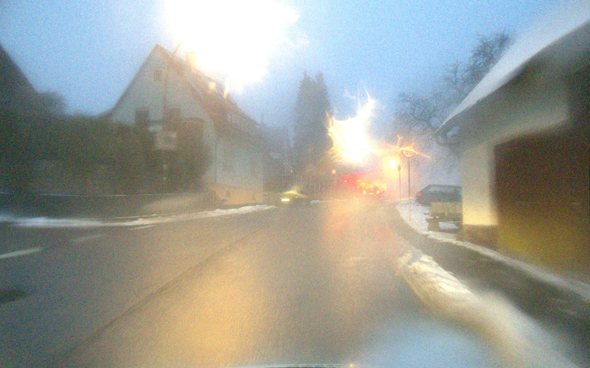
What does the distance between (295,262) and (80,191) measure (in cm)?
1215

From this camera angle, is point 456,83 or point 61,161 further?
point 456,83

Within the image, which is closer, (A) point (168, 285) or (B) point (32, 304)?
(B) point (32, 304)

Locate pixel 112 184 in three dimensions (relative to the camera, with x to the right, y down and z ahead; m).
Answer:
(-7.56, 0.13, 20.06)

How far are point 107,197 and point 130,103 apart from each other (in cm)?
1602

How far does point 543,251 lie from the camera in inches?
347

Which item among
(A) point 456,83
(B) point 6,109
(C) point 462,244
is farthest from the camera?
(A) point 456,83

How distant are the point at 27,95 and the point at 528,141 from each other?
2430 centimetres

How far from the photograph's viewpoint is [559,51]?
23.2ft

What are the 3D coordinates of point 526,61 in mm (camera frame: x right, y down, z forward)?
(4025, -2028, 8812)

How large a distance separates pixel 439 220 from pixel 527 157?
618cm

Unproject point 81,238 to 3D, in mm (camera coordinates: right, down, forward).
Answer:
(-5766, 1442, 13095)

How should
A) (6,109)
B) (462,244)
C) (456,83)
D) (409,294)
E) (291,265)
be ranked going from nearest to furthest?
(409,294) → (291,265) → (462,244) → (6,109) → (456,83)

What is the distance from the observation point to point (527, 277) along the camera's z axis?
7.91 metres

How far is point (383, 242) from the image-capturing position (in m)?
12.8

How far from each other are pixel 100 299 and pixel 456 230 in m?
11.5

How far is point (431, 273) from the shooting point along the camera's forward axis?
26.2 ft

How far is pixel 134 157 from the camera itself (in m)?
20.1

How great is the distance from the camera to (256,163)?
3974 centimetres

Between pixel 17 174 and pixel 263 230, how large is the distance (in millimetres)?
8639

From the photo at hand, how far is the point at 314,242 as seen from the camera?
1287cm

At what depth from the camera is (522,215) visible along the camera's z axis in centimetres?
965

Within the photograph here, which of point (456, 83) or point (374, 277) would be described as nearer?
point (374, 277)
